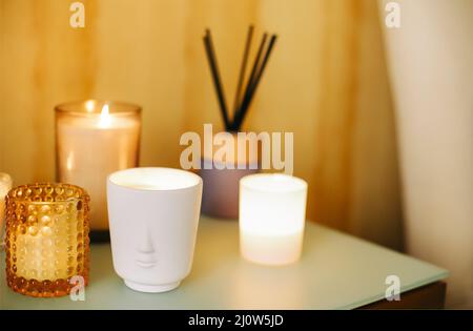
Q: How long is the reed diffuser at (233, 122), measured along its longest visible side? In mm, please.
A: 197 millimeters
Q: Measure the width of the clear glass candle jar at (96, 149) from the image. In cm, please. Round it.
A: 8 centimeters
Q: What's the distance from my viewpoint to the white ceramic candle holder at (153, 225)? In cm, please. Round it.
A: 82 centimeters
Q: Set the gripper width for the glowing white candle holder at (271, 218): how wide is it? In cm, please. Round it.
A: 6 centimeters
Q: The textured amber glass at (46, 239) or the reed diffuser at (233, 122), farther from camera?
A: the reed diffuser
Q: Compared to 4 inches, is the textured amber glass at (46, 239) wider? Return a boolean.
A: false
